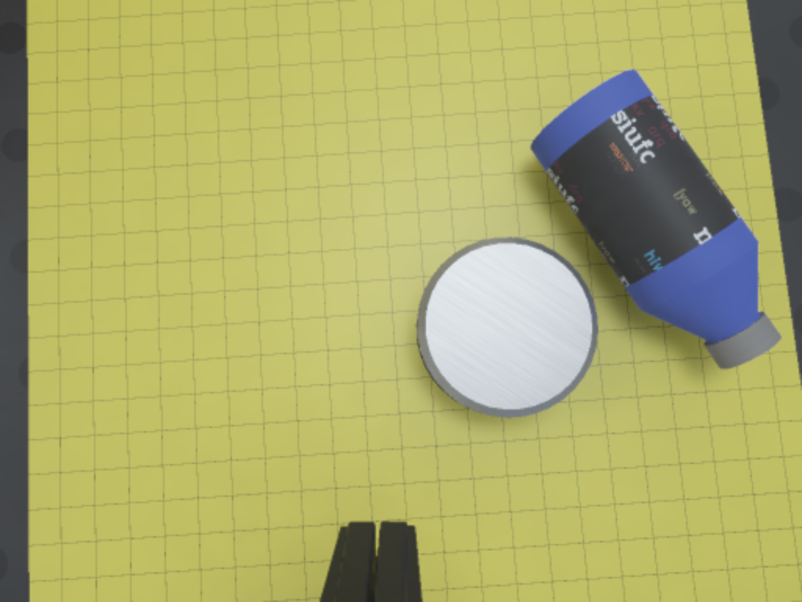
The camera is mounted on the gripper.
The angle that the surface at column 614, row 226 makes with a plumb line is 31°.
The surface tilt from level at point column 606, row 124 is 14°.
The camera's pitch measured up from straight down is 7°.
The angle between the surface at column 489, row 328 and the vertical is 90°.
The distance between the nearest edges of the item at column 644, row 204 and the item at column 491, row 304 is 1.6 cm.
